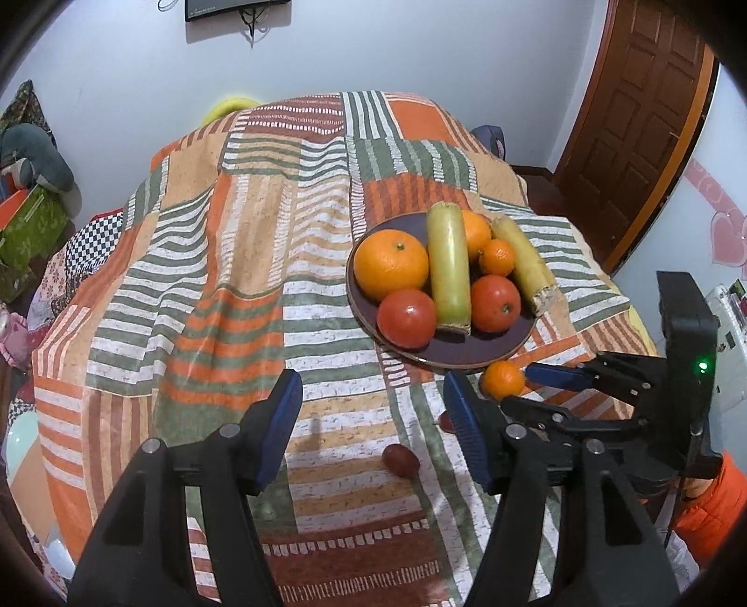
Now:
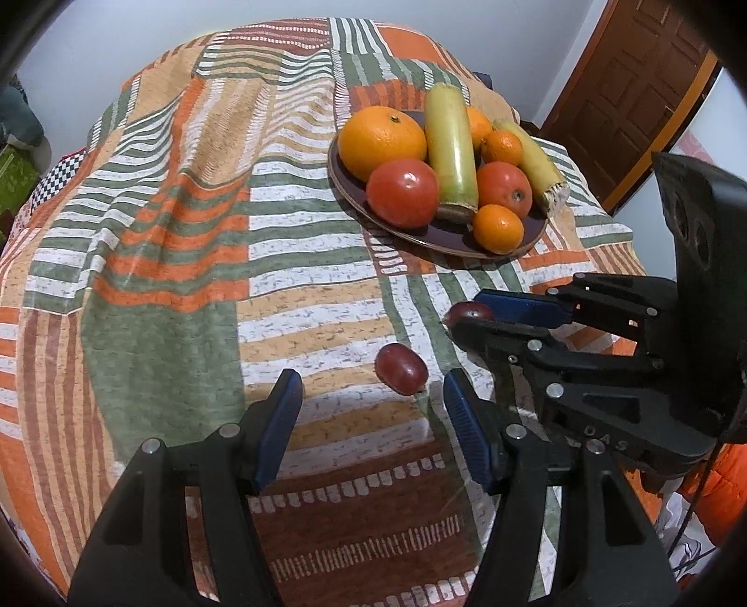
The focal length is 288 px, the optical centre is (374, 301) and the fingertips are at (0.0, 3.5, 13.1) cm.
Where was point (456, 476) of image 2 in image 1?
[437, 534]
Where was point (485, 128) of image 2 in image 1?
[483, 237]
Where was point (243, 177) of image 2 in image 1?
[275, 293]
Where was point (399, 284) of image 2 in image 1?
[403, 394]
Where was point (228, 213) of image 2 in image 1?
[265, 329]
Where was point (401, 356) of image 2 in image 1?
[401, 452]
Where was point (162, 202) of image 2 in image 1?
[208, 312]
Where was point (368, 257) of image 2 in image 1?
[379, 372]
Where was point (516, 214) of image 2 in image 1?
[505, 325]
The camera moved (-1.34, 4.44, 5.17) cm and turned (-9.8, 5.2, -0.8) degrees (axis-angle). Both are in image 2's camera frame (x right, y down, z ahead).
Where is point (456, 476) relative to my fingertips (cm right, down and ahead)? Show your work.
In image 1: (437, 534)
Lens distortion: too large to triangulate
Depth by eye ≈ 11.3 cm
Right of the camera ≈ 3.8 cm
Down from the camera ≈ 8.2 cm
Offset = (right, down, depth) - fingertips = (3.8, 8.2, 11.3) - (0.0, 3.5, 13.1) = (3.8, 4.7, -1.8) cm
Between the fingers? no
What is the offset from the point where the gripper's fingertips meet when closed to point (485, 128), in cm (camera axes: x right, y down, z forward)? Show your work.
In image 1: (483, 237)
Lens distortion: too large to triangulate
Depth by eye ≈ 21.0 cm
Right of the camera ≈ 10.0 cm
Down from the camera ≈ -15.5 cm
Offset = (right, down, depth) - fingertips = (10.0, -15.5, 21.0) - (0.0, 3.5, 13.1) = (10.0, -19.0, 7.9) cm
Between the fingers? no
